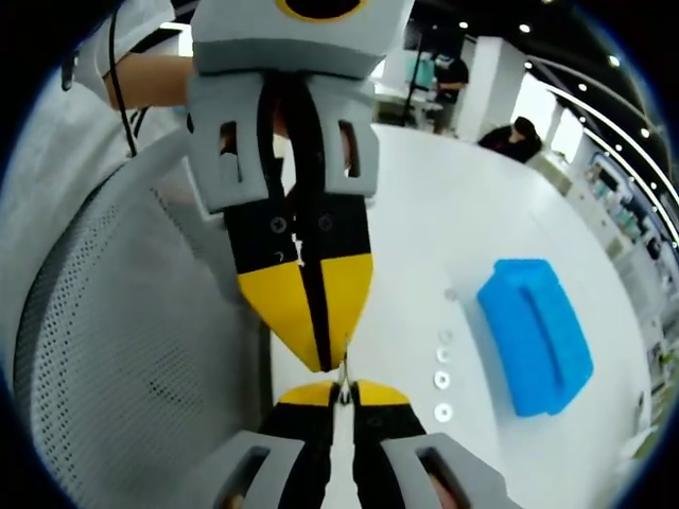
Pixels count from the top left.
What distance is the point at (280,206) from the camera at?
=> 2.7 in.
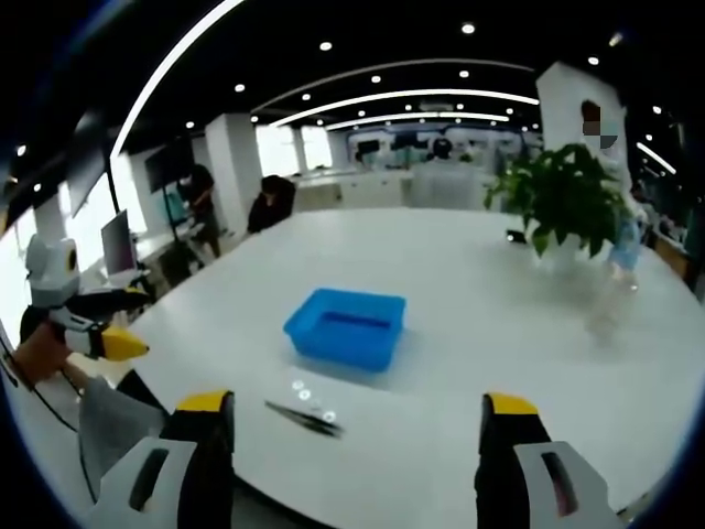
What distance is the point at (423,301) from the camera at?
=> 17.6 in.
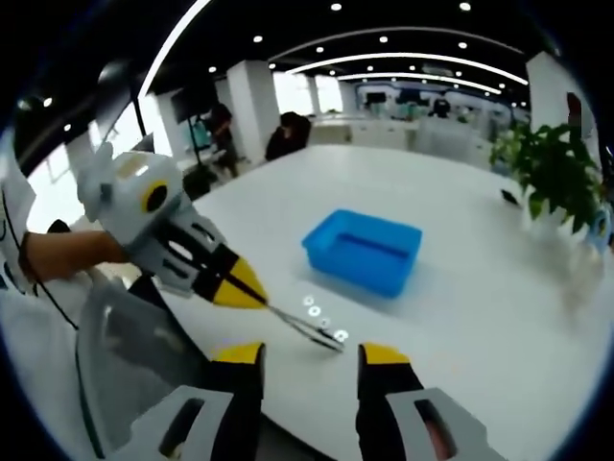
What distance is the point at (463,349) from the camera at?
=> 7.2 in.
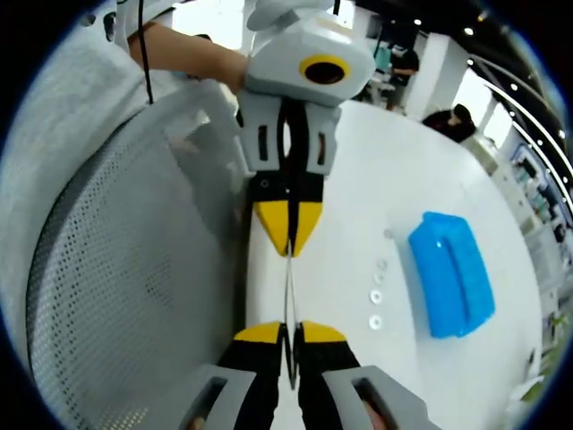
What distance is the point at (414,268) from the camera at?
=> 8.6 in.
